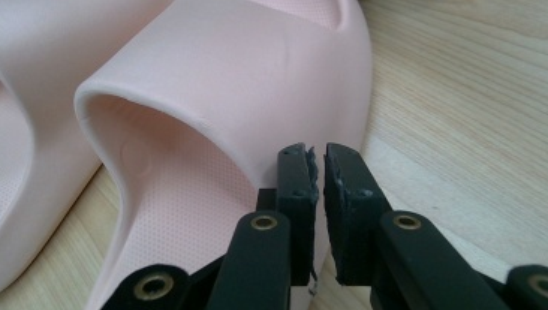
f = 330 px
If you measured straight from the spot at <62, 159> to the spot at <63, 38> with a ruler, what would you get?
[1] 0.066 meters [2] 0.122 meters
1
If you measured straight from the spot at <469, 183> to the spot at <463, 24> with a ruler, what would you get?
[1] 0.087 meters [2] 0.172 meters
1
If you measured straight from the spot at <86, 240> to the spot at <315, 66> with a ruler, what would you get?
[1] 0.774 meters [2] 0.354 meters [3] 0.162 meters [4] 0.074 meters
3
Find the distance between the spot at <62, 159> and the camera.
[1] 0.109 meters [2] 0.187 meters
2
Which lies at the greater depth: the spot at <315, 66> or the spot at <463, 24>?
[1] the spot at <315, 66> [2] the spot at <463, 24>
2
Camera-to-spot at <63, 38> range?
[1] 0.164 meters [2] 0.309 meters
1
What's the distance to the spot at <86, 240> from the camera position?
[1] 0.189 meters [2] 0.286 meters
1
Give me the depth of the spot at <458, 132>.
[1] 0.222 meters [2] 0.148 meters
2
